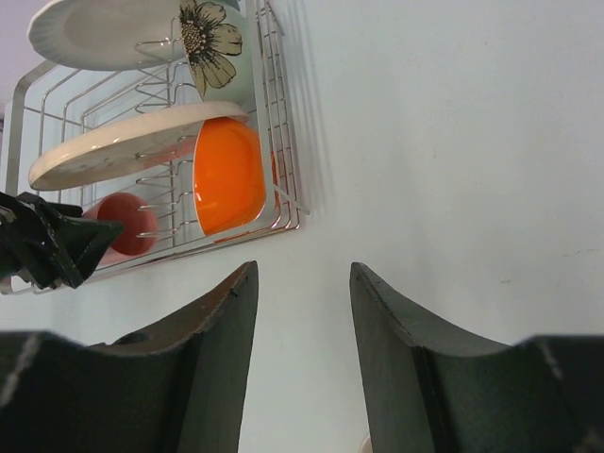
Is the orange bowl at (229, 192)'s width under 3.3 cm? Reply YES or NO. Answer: NO
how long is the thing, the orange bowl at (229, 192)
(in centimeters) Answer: 9.0 cm
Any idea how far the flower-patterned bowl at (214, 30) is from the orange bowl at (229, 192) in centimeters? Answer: 14.9 cm
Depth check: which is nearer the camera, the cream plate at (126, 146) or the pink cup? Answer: the cream plate
